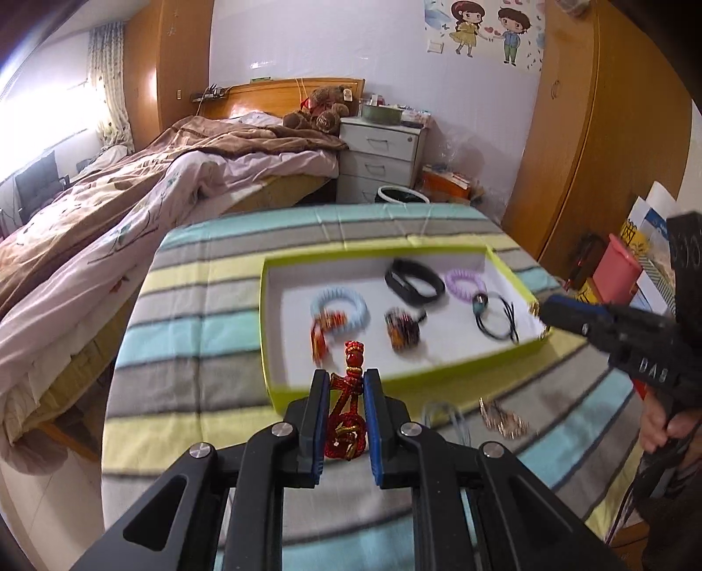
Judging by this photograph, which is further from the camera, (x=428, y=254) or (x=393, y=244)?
(x=393, y=244)

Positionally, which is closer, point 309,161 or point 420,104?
point 309,161

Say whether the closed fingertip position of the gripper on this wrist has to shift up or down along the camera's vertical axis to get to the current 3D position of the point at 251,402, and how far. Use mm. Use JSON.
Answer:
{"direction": "down", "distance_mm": 36}

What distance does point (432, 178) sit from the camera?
52.33 inches

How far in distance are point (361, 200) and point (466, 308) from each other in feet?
4.018

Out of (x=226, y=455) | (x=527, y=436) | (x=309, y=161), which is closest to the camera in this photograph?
(x=226, y=455)

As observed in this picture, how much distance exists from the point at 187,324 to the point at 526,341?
31.5 cm

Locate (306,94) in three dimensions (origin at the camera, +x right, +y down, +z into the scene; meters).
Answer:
(-0.272, -1.405, 1.355)

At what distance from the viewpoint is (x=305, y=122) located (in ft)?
3.785

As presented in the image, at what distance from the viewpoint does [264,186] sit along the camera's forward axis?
0.857 meters

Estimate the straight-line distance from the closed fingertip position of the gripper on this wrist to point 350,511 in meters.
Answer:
0.093

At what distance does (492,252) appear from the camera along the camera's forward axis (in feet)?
1.010

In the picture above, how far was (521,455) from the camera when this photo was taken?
0.158m

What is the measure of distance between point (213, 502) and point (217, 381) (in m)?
0.152

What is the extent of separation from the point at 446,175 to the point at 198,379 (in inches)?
62.05

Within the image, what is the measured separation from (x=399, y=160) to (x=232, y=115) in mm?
1481

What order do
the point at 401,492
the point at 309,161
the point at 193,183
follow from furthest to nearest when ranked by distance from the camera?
the point at 309,161, the point at 193,183, the point at 401,492

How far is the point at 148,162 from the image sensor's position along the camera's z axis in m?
0.986

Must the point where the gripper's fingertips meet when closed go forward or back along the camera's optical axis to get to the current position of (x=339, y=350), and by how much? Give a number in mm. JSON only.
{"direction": "forward", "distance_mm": 92}

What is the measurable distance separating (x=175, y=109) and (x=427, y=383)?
8.214 ft

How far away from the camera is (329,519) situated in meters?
0.129

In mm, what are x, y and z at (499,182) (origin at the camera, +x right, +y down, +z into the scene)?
(953, -785, 1379)

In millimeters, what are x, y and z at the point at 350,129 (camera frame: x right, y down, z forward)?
(10, -860, 1101)

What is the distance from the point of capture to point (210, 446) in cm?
6.6

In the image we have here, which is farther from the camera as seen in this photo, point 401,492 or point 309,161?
point 309,161

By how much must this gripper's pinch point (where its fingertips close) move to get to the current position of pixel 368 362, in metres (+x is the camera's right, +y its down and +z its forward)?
(0.017, 0.010, 0.086)

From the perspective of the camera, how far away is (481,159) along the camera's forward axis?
133.1 cm
